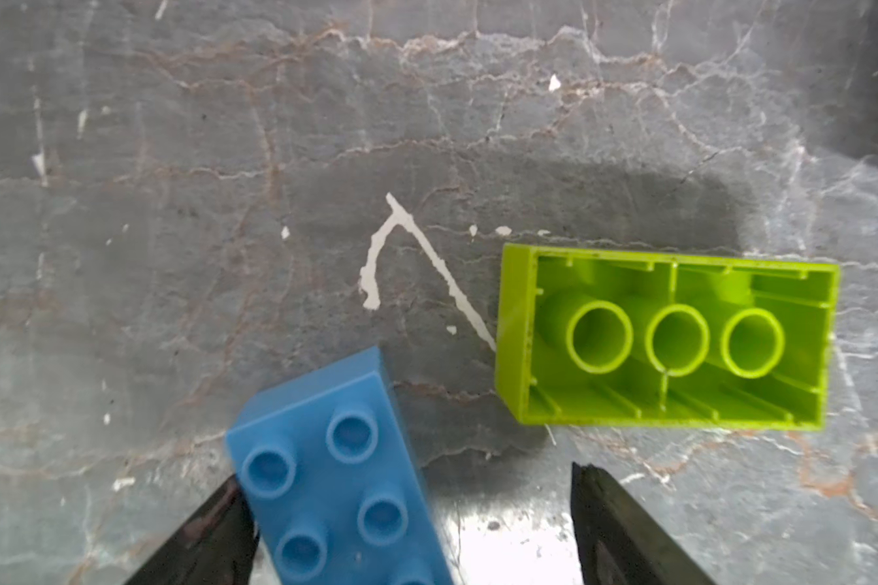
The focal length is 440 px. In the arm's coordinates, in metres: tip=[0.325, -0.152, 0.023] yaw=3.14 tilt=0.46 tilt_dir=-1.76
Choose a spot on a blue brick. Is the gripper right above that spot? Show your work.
Blue brick: pixel (316, 437)
Going straight down, the gripper lands at: (414, 508)
Gap right in the picture ≈ -0.019 m
Gap up in the picture ≈ 0.018 m
Picture right, in the arm's axes = (cos(yaw), sin(yaw)) = (cos(3.14), sin(3.14)) = (-1.000, 0.002)
Picture up, in the arm's axes = (-sin(yaw), cos(yaw)) = (-0.002, -1.000)
Move = gap right × picture right + gap up × picture up = -0.019 × (-1.000, 0.002) + 0.018 × (-0.002, -1.000) = (0.019, -0.018) m
Goal = tip + move = (0.325, -0.152) + (0.019, -0.018) = (0.344, -0.170) m
Distance to move = √(0.019² + (-0.018)²) = 0.026 m
Lined up (within 0.02 m)? 0.026 ≥ 0.02, so no
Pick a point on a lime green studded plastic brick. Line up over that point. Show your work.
Lime green studded plastic brick: pixel (634, 339)
Going straight down, the gripper lands at: (414, 508)
Gap right in the picture ≈ 0.044 m
Gap up in the picture ≈ 0.035 m
Picture right, in the arm's axes = (cos(yaw), sin(yaw)) = (cos(3.14), sin(3.14)) = (-1.000, 0.002)
Picture up, in the arm's axes = (-sin(yaw), cos(yaw)) = (-0.002, -1.000)
Move = gap right × picture right + gap up × picture up = 0.044 × (-1.000, 0.002) + 0.035 × (-0.002, -1.000) = (-0.044, -0.035) m
Goal = tip + move = (0.325, -0.152) + (-0.044, -0.035) = (0.281, -0.187) m
Distance to move = √((-0.044)² + (-0.035)²) = 0.056 m
Lined up before the move (within 0.02 m)? 0.056 ≥ 0.02, so no
